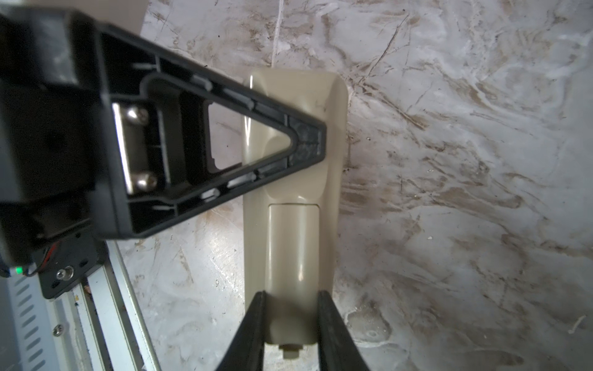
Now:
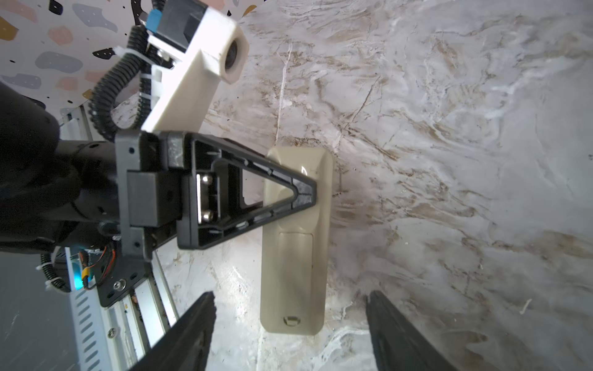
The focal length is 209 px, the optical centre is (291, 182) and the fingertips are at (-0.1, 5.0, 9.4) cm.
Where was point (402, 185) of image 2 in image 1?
[429, 162]
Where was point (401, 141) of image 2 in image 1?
[432, 104]
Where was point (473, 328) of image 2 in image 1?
[507, 348]
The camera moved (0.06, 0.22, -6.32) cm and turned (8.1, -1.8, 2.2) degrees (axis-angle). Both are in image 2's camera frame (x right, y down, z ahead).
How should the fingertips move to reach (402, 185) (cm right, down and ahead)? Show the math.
In image 1: (429, 162)
Lens distortion: small
Without the rotation = (429, 162) rotated by (-8.1, 1.8, -2.2) degrees = (438, 186)
Parallax in x = 438 - 402 = 36 px
Pixels from centre = 438 - 291 = 147 px
Depth = (focal length * move right - pixels from centre * move ahead) / parallax = (209 * 0.06 - 147 * (-6.32)) / 36 = (12.54 - (-929.04)) / 36 = 941.58 / 36 = 26.2 cm
Right of the camera = (x - centre x) * depth / focal length = (402 - 291) * 26.2 / 209 = 13.9 cm
Down from the camera = (y - centre y) * depth / focal length = (185 - 182) * 26.2 / 209 = 0.4 cm
From the fingertips = (right, down, depth) - fingertips = (13.9, 0.4, 26.2) - (-0.1, 5.0, 9.4) = (14.0, -4.6, 16.8) cm
Between the fingers? no
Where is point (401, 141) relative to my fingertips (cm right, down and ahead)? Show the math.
In image 1: (432, 104)
Lens distortion: small
Without the rotation = (432, 104) rotated by (-8.1, 1.8, -2.2) degrees = (433, 130)
Parallax in x = 433 - 401 = 32 px
Pixels from centre = 433 - 291 = 142 px
Depth = (focal length * move right - pixels from centre * move ahead) / parallax = (209 * 0.06 - 142 * (-6.32)) / 32 = (12.54 - (-897.44)) / 32 = 909.98 / 32 = 28.4 cm
Right of the camera ~ 15.0 cm
Down from the camera ~ -5.3 cm
From the fingertips = (right, down, depth) - fingertips = (15.0, -5.3, 28.4) - (-0.1, 5.0, 9.4) = (15.1, -10.3, 19.0) cm
Between the fingers? no
